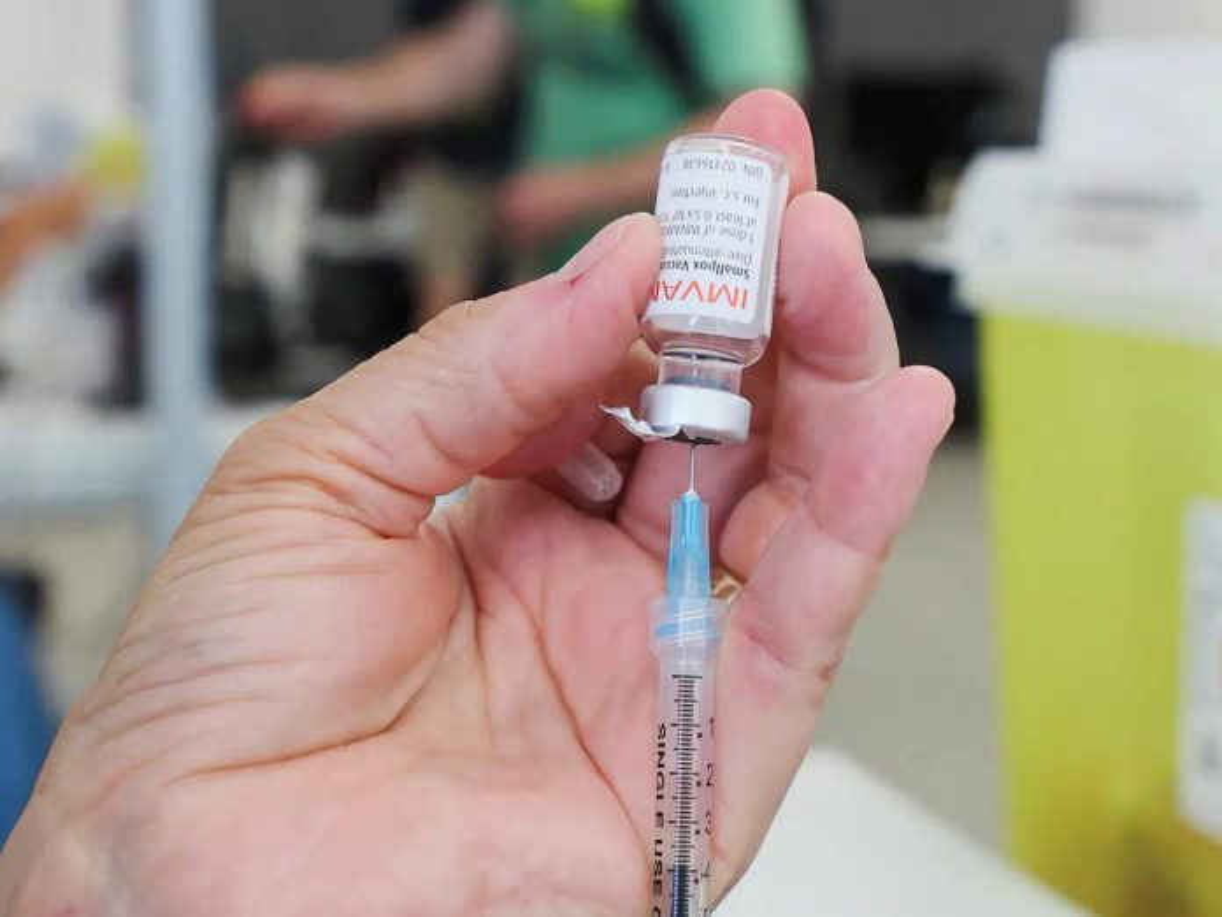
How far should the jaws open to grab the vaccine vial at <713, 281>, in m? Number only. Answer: 0.014
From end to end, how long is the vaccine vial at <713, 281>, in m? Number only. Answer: 0.035
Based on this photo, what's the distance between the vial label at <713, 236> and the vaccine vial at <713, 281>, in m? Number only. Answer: 0.005
